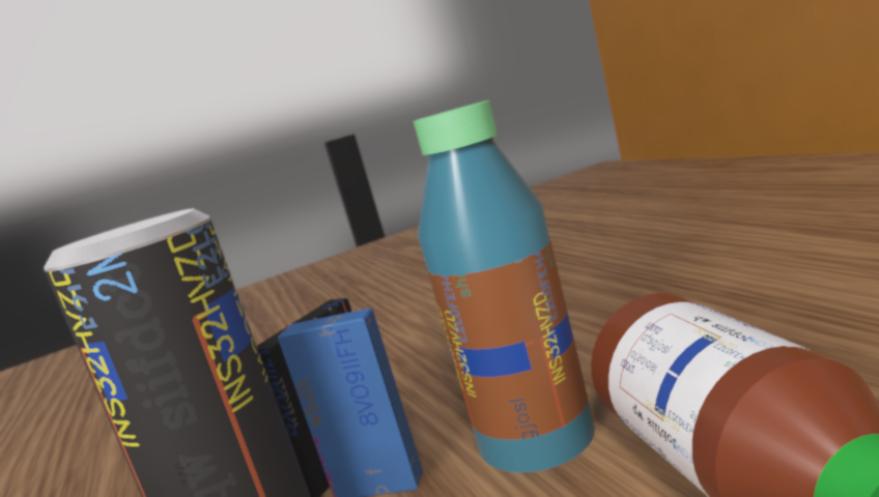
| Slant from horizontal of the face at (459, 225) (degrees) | 67 |
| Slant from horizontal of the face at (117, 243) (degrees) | 44 |
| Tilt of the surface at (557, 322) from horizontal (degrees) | 90 |
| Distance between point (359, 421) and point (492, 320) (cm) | 7.0 |
